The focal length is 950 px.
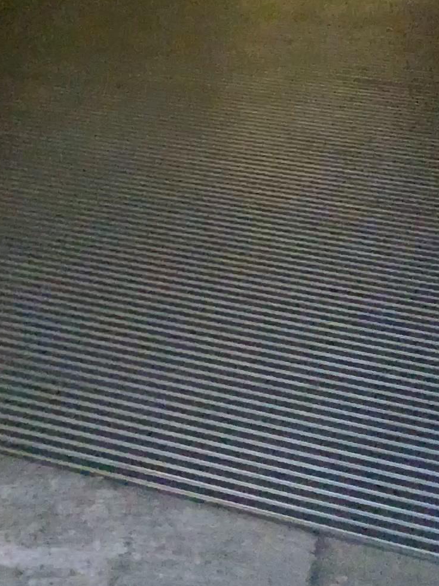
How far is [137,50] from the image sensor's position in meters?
3.85

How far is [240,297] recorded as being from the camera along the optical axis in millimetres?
2525

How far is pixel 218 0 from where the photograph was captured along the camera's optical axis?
4.37 m

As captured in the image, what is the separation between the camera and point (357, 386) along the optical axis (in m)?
2.27

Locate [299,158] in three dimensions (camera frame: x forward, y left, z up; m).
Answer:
(3.16, -0.27, 0.45)

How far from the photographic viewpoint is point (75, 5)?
4.23m

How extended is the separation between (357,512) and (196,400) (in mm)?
441

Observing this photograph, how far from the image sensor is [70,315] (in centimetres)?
241

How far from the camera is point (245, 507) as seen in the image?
194cm

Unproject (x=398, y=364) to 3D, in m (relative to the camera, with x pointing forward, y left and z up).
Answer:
(2.34, -0.42, -0.17)

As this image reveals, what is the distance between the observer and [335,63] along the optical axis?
12.6ft

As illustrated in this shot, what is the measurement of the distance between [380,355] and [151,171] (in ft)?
3.44

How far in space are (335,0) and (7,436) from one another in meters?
3.10

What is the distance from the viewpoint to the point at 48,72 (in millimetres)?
3606

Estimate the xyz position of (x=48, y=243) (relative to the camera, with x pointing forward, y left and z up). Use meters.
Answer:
(2.67, 0.48, 0.14)
